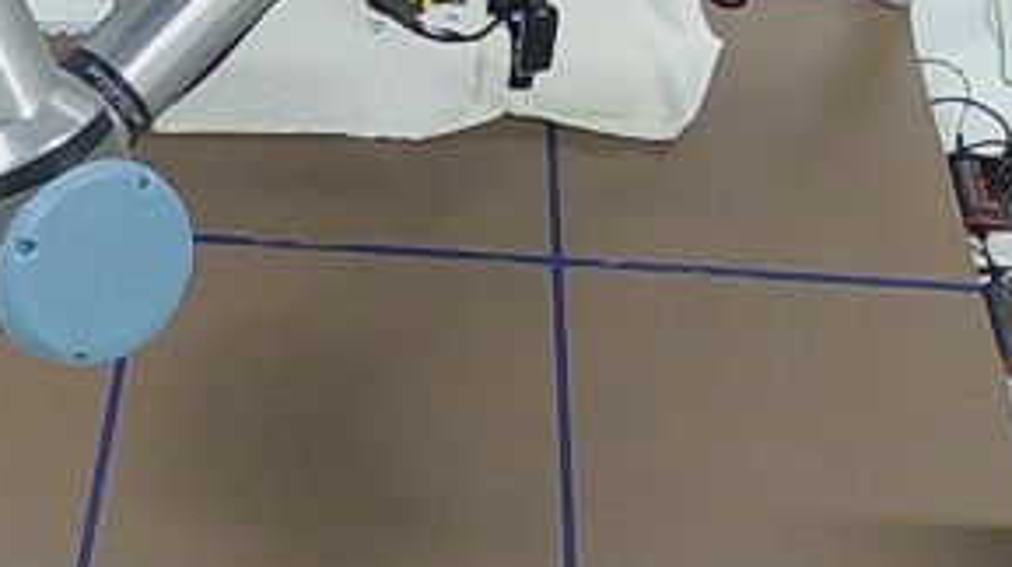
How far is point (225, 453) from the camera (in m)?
1.120
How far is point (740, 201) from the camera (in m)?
1.288
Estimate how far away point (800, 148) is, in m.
1.323
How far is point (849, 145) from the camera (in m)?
1.325
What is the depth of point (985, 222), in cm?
135.4
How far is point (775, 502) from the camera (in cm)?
109.3
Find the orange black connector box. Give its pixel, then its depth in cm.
(989, 194), 138.0 cm
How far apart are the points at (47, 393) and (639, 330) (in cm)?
54.2
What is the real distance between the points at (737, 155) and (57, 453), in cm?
73.4
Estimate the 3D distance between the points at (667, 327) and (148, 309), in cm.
62.7
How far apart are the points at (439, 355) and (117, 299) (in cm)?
52.0
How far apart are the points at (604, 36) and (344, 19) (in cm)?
28.2
